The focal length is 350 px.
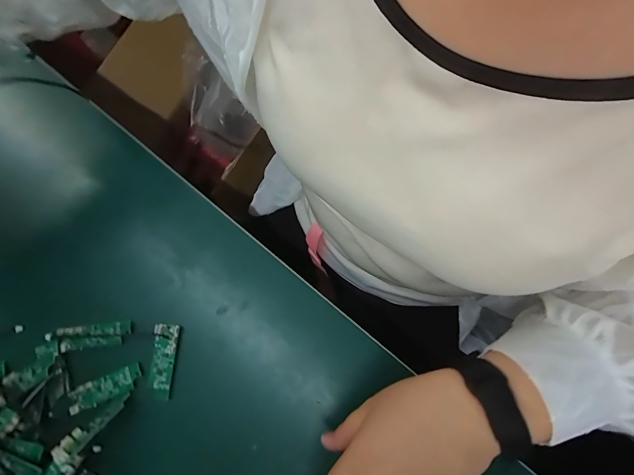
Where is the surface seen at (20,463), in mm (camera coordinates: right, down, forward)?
(-266, 204, 311)

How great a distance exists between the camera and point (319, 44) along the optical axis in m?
0.211

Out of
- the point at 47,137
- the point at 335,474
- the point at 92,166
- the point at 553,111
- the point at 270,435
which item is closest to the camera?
the point at 553,111

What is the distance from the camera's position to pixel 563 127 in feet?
0.529

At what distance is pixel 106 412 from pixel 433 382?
298 mm

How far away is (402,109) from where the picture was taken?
200 mm

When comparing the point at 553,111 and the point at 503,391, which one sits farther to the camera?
the point at 503,391

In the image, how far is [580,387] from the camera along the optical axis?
221 mm

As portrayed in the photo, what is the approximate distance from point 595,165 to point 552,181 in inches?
0.71

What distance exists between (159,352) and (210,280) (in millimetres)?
86

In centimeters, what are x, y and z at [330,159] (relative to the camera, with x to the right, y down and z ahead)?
(1.0, -5.9, 25.9)

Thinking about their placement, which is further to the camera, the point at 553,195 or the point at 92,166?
the point at 92,166

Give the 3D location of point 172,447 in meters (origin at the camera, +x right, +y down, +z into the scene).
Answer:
(-0.136, 0.199, 0.326)

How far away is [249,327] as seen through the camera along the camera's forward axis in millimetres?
357

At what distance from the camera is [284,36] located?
22.3 centimetres

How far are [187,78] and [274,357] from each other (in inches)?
28.75

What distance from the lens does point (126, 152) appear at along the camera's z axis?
53.0 centimetres

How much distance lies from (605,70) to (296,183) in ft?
1.196

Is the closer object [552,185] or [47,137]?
[552,185]

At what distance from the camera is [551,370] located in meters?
0.229

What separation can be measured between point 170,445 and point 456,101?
37.2 centimetres

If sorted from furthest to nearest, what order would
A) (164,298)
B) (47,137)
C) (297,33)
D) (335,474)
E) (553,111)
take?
(47,137), (164,298), (335,474), (297,33), (553,111)

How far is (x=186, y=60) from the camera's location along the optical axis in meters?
0.794
